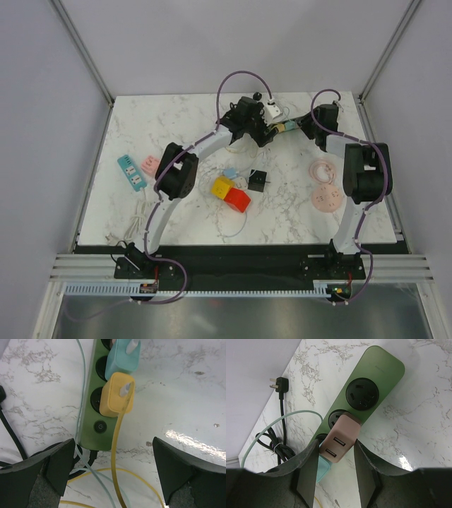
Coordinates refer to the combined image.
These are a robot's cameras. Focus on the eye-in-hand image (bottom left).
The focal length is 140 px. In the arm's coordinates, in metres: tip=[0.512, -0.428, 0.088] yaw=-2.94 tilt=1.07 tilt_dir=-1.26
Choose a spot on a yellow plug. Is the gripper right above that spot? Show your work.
Yellow plug: at (118, 395)
Spot straight below the gripper: (121, 443)
Error right in the picture ≈ 0.008 m (measured in the arm's xy plane; from this camera angle, the point appears left of the landing spot)
Error up in the picture ≈ 0.045 m
Picture right, in the arm's axes = (cos(yaw), sin(yaw)) = (cos(-2.94), sin(-2.94)) = (-0.980, -0.200)
Picture up, in the arm's axes = (-sin(yaw), cos(yaw)) = (0.200, -0.980)
Move = error right × picture right + error up × picture up = 0.008 × (-0.980, -0.200) + 0.045 × (0.200, -0.980) = (0.001, -0.046) m
Target = tip + move = (0.512, -0.428) + (0.001, -0.046) = (0.513, -0.474) m
Distance to move = √(0.001² + (-0.046)²) = 0.046 m
Lined up (within 0.02 m)? 0.046 ≥ 0.02, so no
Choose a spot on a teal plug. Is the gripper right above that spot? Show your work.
Teal plug: at (123, 356)
Spot straight below the gripper: (121, 443)
Error right in the picture ≈ 0.016 m
Error up in the picture ≈ 0.087 m
Picture right, in the arm's axes = (cos(yaw), sin(yaw)) = (cos(-2.94), sin(-2.94)) = (-0.980, -0.200)
Picture up, in the arm's axes = (-sin(yaw), cos(yaw)) = (0.200, -0.980)
Move = error right × picture right + error up × picture up = 0.016 × (-0.980, -0.200) + 0.087 × (0.200, -0.980) = (0.002, -0.088) m
Target = tip + move = (0.512, -0.428) + (0.002, -0.088) = (0.514, -0.516) m
Distance to move = √(0.002² + (-0.088)²) = 0.088 m
Lined up (within 0.02 m)? 0.088 ≥ 0.02, so no
